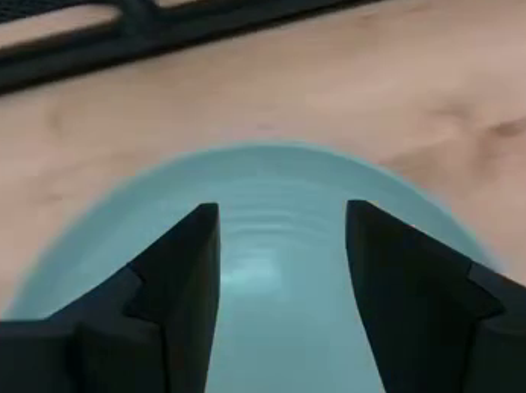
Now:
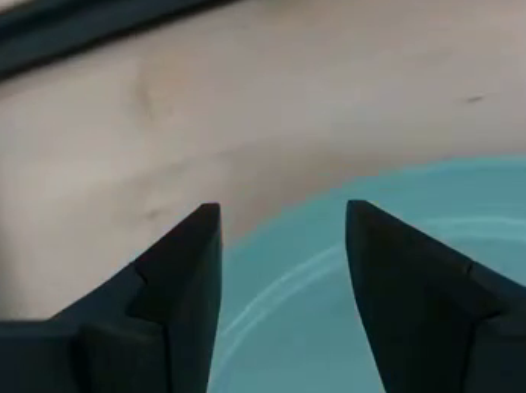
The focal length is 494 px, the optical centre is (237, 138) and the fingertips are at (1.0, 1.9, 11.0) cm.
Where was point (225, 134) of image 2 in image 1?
[110, 146]
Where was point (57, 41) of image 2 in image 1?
out of view
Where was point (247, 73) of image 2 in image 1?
[126, 109]
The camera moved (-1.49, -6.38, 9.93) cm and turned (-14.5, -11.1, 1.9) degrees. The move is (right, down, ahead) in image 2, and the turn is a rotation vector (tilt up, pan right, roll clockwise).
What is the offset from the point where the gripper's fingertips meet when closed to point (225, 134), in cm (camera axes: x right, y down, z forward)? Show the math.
In image 1: (110, 146)
Lens distortion: small
With the camera's turn undone = (110, 146) rotated by (14.5, 11.1, -1.9) degrees = (205, 23)
Disparity in y = 23 - 134 = -111 px
Pixels from centre = 23 - 138 = -115 px
Depth = (focal length * move down - pixels from centre * move ahead) / disparity = (494 * (-6.38) - (-115) * 9.93) / (-111) = (-3151.72 - (-1141.95)) / (-111) = -2009.77 / (-111) = 18.1 cm
Right of the camera = (x - centre x) * depth / focal length = (225 - 237) * 18.1 / 494 = -0.4 cm
Down from the camera = (y - centre y) * depth / focal length = (134 - 138) * 18.1 / 494 = -0.1 cm
Offset = (right, down, depth) - fingertips = (-0.4, -0.1, 18.1) - (1.0, 1.9, 11.0) = (-1.4, -2.0, 7.1) cm
If I closed now, would that point be between the fingertips? no
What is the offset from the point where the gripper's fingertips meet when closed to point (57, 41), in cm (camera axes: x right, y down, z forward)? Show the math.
In image 1: out of view, so can't triangulate
Estimated depth ≈ 17.7 cm
Right of the camera = (x - centre x) * depth / focal length = (57 - 237) * 17.7 / 494 = -6.4 cm
Down from the camera = (y - centre y) * depth / focal length = (41 - 138) * 17.7 / 494 = -3.5 cm
Offset = (right, down, depth) - fingertips = (-6.4, -3.5, 17.7) - (1.0, 1.9, 11.0) = (-7.4, -5.4, 6.7) cm
If I closed now, would that point be between the fingertips? no
